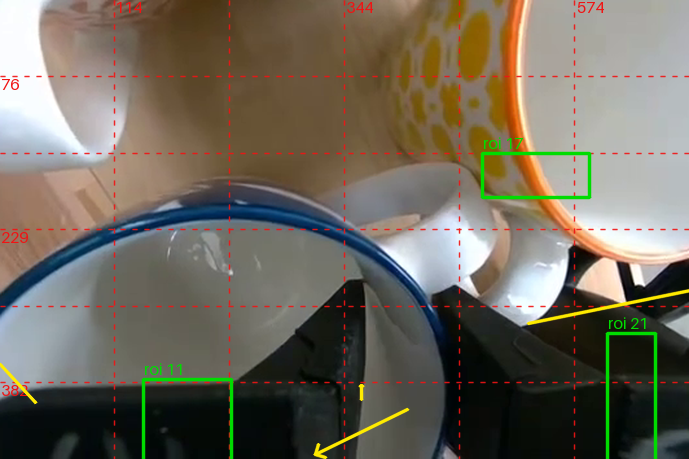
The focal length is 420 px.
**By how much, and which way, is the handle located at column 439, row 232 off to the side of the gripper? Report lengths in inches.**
right by 0.3

